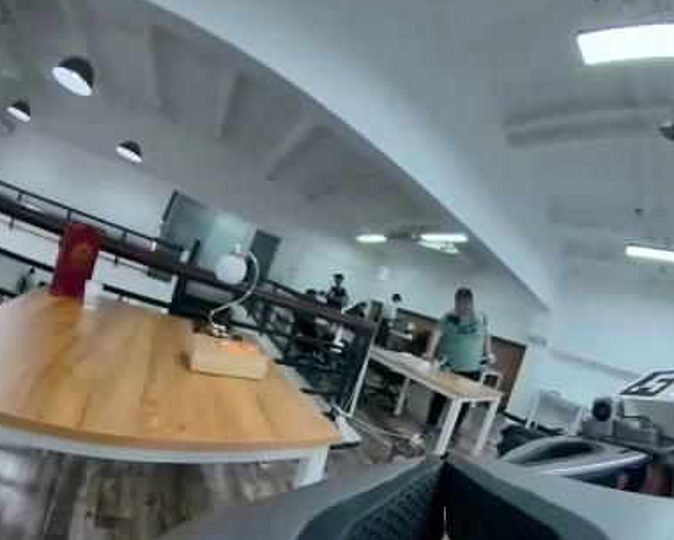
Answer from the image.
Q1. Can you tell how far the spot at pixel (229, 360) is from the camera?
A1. Roughly 0.87 m.

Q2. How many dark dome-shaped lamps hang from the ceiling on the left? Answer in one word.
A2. Three

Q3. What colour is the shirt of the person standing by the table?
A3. The person's shirt is green.

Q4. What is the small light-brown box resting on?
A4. The wooden table

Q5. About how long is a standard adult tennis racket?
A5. A standard adult tennis racket is about 69 centimetres (27 inches) long.

